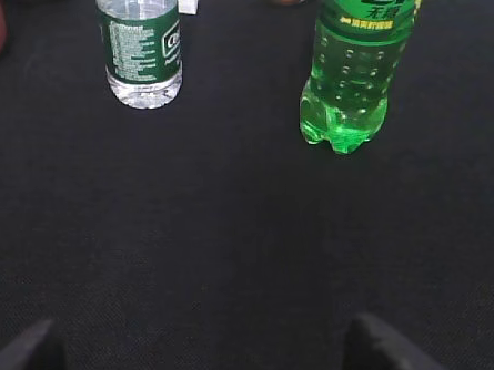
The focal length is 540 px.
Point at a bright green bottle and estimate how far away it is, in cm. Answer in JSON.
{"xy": [356, 69], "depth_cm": 28.8}
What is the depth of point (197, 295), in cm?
28.0
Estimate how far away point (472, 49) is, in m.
0.394
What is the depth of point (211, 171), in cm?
33.0
